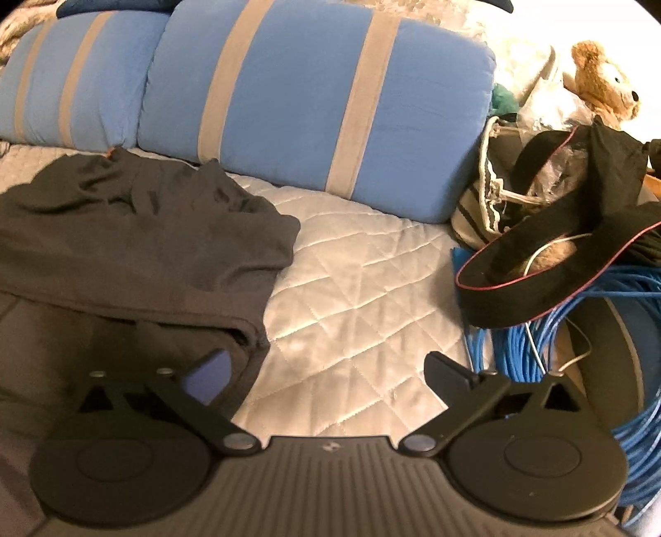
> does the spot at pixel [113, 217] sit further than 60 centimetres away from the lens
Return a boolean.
false
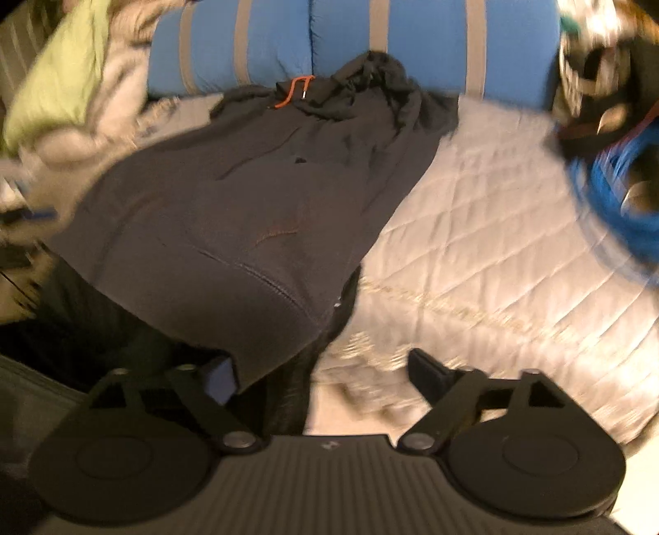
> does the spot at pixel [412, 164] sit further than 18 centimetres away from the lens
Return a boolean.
true
